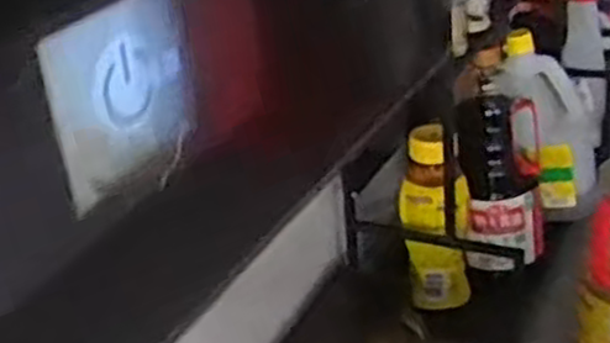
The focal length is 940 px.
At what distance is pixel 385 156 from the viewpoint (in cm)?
106.7

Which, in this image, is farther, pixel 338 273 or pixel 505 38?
pixel 505 38

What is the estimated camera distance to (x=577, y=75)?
4.571ft

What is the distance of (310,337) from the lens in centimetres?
102.9

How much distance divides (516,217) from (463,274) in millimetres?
92

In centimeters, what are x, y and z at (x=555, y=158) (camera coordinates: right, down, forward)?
(31.7, -1.6, 118.0)

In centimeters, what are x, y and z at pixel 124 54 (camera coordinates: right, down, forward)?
(-2.3, -1.5, 12.3)

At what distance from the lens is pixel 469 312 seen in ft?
3.742

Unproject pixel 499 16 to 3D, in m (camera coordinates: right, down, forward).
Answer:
(0.229, -0.183, 1.102)

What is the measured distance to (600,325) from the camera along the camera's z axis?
955mm

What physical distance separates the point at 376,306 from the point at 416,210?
0.119 m

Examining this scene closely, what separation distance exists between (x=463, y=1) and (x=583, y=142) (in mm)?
326

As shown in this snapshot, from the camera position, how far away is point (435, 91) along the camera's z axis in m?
1.017

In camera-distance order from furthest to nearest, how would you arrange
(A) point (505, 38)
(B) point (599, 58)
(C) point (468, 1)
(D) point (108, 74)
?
(B) point (599, 58)
(A) point (505, 38)
(C) point (468, 1)
(D) point (108, 74)

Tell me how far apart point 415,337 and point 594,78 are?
1.845 ft

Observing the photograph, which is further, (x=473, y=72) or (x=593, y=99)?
(x=593, y=99)

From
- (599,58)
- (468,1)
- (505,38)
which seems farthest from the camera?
(599,58)

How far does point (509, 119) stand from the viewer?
1.087m

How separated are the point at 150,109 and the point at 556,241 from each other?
3.877 ft

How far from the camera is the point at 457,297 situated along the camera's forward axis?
112.6 cm

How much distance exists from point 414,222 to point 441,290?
0.093 m

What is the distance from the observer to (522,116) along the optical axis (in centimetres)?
109.3

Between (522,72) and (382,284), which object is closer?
(382,284)
